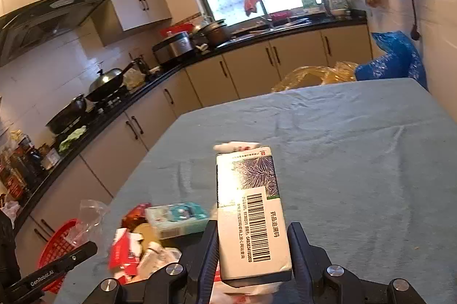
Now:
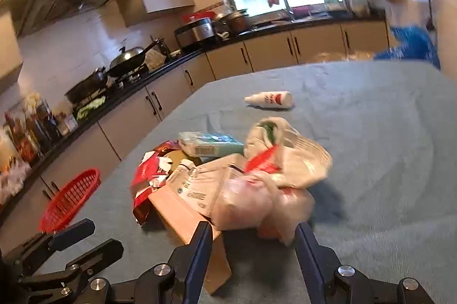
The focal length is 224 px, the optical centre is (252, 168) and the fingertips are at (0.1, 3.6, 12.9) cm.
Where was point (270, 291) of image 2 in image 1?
out of view
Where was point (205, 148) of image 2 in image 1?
[171, 231]
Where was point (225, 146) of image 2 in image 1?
[191, 225]
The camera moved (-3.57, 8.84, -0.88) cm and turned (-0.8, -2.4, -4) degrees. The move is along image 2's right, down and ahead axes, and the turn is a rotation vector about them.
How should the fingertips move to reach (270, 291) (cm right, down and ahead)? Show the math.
Match in image 1: out of view, so can't triangulate
Depth: about 14.8 cm
Right of the camera: about 1.3 cm
Down from the camera: about 9.1 cm
From the fingertips = (right, down, depth) - fingertips = (1.3, 9.1, 14.8) - (0.1, 3.6, 12.9) = (1.2, 5.5, 1.9) cm
Between the fingers? no
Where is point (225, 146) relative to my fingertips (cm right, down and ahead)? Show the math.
Match in image 1: (191, 225)
Lens distortion: small
Without the rotation = (191, 225) rotated by (0.8, 2.4, 4) degrees = (197, 217)
Shift in y = 217 - 146 = 71 px
Pixels from centre = 217 - 168 = 49 px
Depth = (focal length * move down - pixels from centre * move ahead) / shift = (224 * 8.84 - 49 * (-0.88)) / 71 = (1980.16 - (-43.12)) / 71 = 2023.28 / 71 = 28.5 cm
Right of the camera = (x - centre x) * depth / focal length = (225 - 252) * 28.5 / 224 = -3.4 cm
Down from the camera = (y - centre y) * depth / focal length = (146 - 168) * 28.5 / 224 = -2.8 cm
From the fingertips = (right, down, depth) - fingertips = (-3.4, -2.8, 28.5) - (0.1, 3.6, 12.9) = (-3.5, -6.4, 15.6) cm
Between the fingers? no
